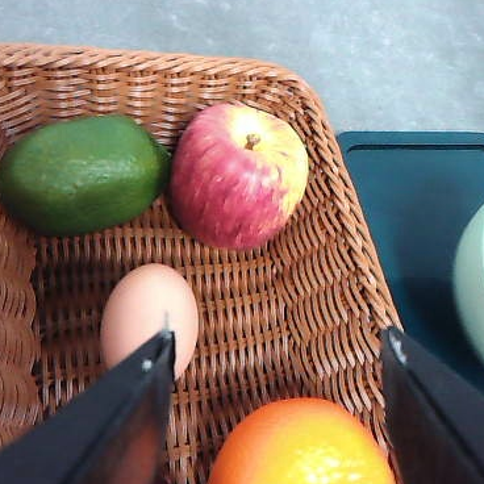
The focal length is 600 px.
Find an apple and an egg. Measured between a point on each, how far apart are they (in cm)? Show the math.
Apple: pixel (238, 170), depth ~ 28.8 cm
Egg: pixel (151, 301), depth ~ 27.2 cm
Difference in the image plane ~ 7.2 cm
Depth difference = 28.8 - 27.2 = 1.6 cm
Distance = sqrt(difference in the image plane**2 + depth difference**2) = sqrt(7.2**2 + 1.6**2) = 7.4 cm
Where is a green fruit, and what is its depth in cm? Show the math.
Position in the image: (78, 176)
Opposite edges: (72, 120), (94, 229)
Size in the image = sqrt((94 - 72)**2 + (229 - 120)**2) = 111 px
Real size ~ 5.3 cm
Distance = focal length * real size / size in the image = 600 * 5.3 / 111 = 28.6 cm
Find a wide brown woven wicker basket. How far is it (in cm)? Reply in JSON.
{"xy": [295, 309], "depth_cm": 33.1}
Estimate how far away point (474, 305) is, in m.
0.313
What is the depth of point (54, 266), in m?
0.304
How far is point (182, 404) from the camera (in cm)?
29.1
